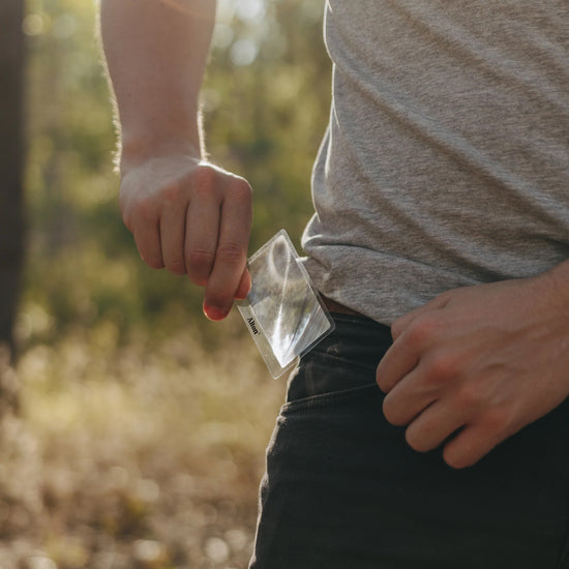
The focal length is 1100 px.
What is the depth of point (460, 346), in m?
0.585
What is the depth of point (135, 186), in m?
0.703
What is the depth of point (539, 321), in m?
0.590
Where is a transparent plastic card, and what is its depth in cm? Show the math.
Pixel: (282, 305)
Endpoints: (273, 237), (291, 365)
Size in pixels = √((291 − 273)² + (365 − 237)²) = 129 px
Physical size ≈ 8.3 cm
Distance = focal length × physical size / size in pixels = 1100 × 8.3 / 129 = 70.8 cm
